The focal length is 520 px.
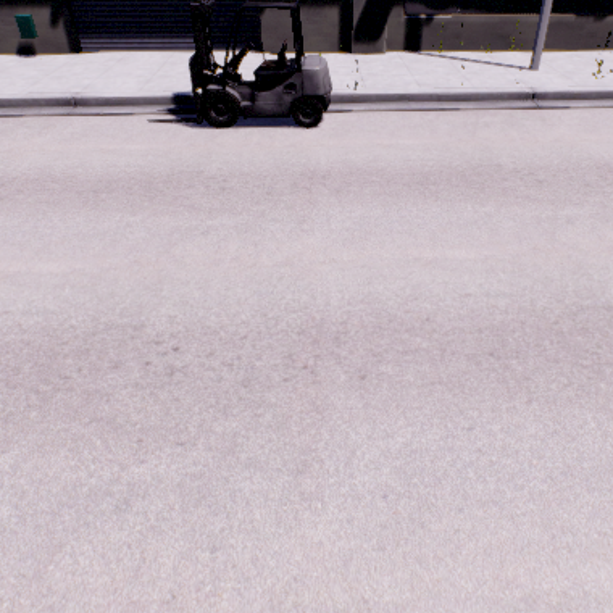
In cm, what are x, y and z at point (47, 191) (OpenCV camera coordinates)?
(-391, -181, 801)

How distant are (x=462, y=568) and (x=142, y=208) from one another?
6037 millimetres

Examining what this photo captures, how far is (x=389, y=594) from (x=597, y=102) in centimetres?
1124

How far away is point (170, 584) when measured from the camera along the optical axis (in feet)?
11.9

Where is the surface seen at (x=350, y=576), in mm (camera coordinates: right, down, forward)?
(307, 1706, 3581)

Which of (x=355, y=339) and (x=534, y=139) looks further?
(x=534, y=139)

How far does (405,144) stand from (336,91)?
2705mm

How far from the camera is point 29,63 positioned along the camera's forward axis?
1314 cm

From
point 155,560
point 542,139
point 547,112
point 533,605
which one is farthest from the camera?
point 547,112

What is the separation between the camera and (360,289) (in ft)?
19.2

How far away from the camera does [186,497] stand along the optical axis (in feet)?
13.3

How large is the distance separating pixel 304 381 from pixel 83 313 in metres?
2.57

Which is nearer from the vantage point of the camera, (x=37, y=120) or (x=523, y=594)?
(x=523, y=594)

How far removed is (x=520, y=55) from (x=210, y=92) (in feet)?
30.0

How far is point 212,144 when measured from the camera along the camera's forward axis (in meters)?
9.32

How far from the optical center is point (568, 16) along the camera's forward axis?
42.7 ft

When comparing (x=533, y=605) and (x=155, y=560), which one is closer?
(x=533, y=605)

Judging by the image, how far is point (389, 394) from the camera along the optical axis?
15.4 ft

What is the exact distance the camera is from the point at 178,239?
22.4 feet

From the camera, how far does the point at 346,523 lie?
385 cm

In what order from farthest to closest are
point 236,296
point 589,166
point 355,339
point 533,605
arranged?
point 589,166 > point 236,296 > point 355,339 > point 533,605

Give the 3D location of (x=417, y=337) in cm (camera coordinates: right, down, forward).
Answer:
(113, 29, 522)

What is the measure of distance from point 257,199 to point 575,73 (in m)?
9.49
